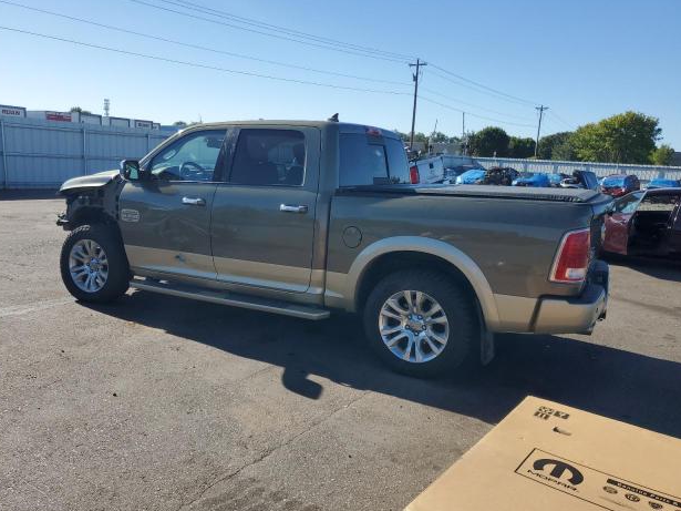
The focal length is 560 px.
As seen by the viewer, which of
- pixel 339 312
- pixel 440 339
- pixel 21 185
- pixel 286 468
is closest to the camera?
pixel 286 468

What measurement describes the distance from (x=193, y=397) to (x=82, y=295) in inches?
112

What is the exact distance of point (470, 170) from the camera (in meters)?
37.2

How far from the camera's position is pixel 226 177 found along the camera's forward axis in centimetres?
528

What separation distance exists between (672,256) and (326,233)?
25.0 feet

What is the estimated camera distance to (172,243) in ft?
18.2

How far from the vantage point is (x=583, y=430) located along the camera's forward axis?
2.39 metres

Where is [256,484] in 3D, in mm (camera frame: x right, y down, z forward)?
(-446, 1214, 2961)

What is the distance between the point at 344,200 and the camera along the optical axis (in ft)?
15.4

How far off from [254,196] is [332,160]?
800 mm

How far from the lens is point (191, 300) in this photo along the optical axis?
656 centimetres

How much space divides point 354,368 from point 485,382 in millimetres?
1070

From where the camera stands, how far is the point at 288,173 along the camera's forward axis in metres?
5.04

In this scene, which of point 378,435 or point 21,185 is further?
point 21,185

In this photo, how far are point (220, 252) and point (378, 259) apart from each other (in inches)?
62.4

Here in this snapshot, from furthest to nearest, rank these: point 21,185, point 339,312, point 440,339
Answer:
1. point 21,185
2. point 339,312
3. point 440,339

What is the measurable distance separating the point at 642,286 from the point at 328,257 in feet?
20.5

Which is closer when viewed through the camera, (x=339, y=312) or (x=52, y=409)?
(x=52, y=409)

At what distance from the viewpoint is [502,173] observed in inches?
1131

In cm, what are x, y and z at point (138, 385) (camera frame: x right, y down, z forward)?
(-150, 96, 415)

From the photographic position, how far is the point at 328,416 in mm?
3802

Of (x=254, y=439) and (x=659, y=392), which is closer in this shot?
(x=254, y=439)

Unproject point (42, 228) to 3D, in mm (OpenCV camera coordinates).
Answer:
(-6363, -568, 11918)
